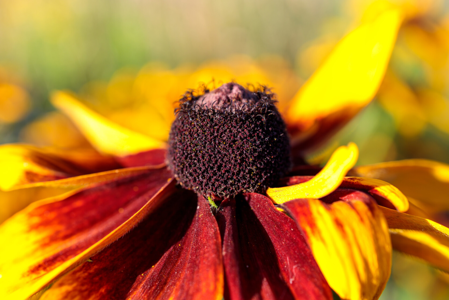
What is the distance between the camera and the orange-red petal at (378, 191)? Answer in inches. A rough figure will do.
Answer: 3 in
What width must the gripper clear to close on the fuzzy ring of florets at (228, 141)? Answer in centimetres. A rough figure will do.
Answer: 2 cm
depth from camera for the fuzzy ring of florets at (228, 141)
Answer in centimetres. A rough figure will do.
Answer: 9 cm
